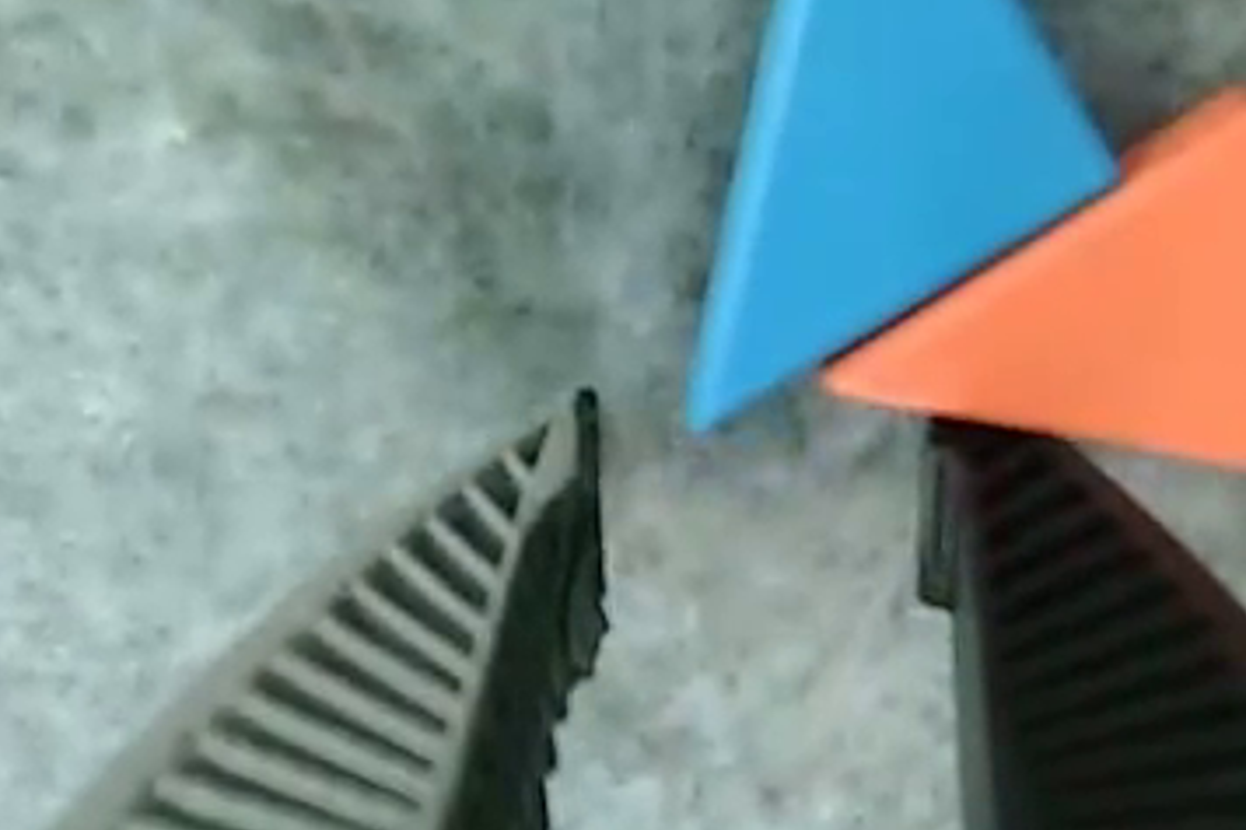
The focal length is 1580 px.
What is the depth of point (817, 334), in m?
0.117
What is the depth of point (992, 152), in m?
0.112
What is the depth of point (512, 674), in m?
0.100
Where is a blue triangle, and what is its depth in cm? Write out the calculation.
Pixel: (922, 134)
Endpoints: (758, 78), (1110, 155)
Apparent size = sqrt((1110 - 758)**2 + (155 - 78)**2) = 360 px
Real size ~ 2.5 cm
Depth = focal length * real size / apparent size = 1580 * 2.5 / 360 = 11.0 cm
